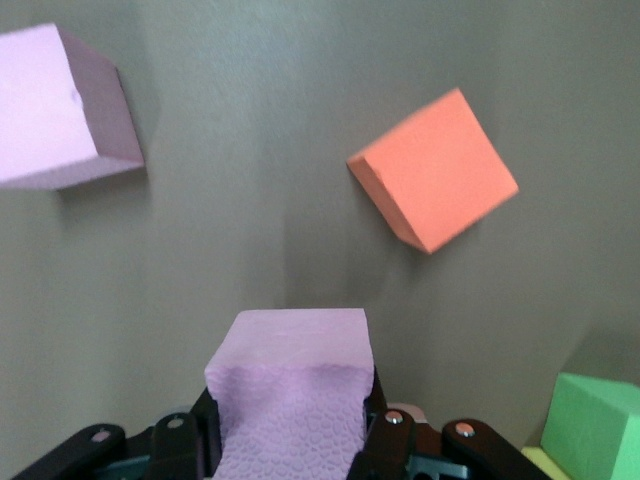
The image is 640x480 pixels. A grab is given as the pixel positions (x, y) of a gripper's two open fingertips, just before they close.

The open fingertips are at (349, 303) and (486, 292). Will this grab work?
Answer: No

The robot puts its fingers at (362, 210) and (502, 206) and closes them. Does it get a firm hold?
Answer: Yes

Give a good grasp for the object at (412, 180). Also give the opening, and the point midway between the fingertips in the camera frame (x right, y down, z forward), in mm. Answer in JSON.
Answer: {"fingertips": [[387, 105], [451, 244]], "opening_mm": 90, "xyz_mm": [58, -38, 226]}

